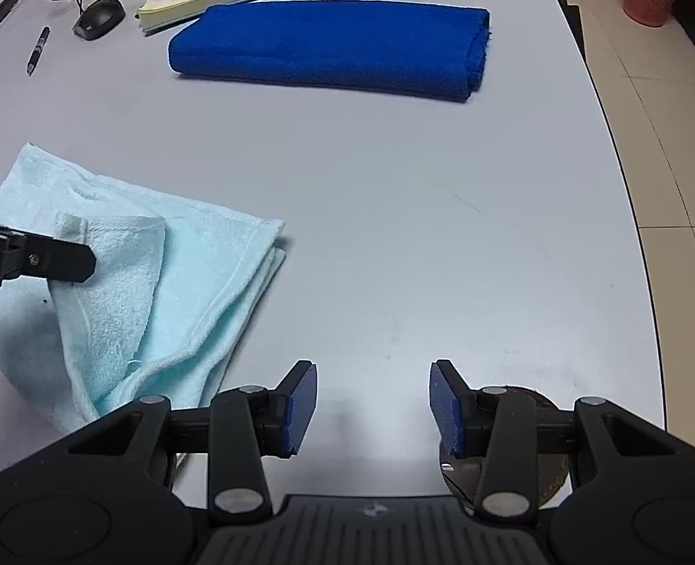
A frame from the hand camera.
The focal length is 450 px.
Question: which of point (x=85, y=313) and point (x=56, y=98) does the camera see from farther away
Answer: point (x=56, y=98)

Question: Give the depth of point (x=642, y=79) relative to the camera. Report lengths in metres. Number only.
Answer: 1.184

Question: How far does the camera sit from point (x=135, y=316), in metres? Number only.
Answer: 0.223

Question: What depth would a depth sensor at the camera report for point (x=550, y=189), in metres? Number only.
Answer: 0.231

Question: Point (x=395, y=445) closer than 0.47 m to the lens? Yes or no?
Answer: yes

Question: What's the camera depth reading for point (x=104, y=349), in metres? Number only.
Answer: 0.209

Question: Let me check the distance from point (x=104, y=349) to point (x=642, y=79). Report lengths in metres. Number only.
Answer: 1.650

